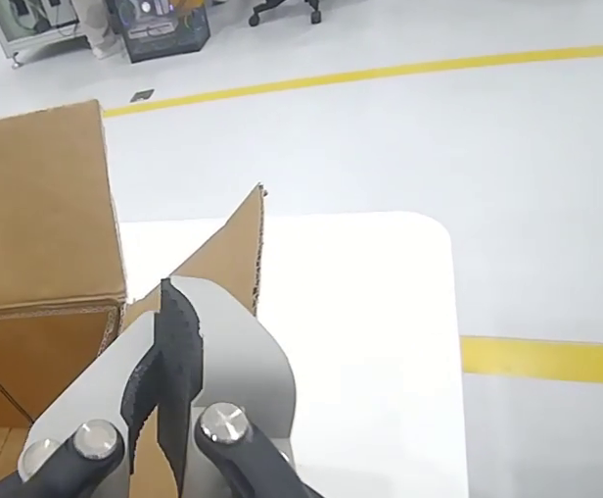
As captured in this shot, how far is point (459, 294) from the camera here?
130.8cm

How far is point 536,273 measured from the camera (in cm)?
134.4

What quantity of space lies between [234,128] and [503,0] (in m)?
1.561

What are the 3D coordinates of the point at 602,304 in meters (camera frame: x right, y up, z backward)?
(0.682, -0.133, -1.251)

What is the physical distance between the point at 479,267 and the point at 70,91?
253.5cm

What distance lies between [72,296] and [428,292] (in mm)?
325

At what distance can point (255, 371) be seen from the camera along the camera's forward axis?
3.73 inches

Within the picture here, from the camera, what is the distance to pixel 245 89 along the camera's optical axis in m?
2.391

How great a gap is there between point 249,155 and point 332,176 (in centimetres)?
37.9

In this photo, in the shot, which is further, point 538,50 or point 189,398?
point 538,50

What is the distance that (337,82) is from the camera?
2298 mm

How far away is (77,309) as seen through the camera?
0.276 meters

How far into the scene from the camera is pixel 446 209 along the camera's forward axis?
1.567 metres

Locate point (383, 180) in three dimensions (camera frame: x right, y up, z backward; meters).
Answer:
(0.251, 0.216, -1.711)

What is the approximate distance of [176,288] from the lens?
0.118m

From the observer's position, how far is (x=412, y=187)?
5.464ft

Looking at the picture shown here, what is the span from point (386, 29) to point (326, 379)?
8.401ft

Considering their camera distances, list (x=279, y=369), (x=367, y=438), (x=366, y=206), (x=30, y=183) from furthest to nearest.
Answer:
(x=366, y=206), (x=367, y=438), (x=30, y=183), (x=279, y=369)

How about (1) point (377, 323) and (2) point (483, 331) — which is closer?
(1) point (377, 323)

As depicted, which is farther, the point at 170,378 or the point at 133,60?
the point at 133,60

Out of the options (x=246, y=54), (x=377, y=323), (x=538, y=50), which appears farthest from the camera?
(x=246, y=54)

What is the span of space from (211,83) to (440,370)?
2.374 m

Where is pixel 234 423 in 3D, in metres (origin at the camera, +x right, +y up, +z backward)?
(-0.011, -0.030, -0.077)
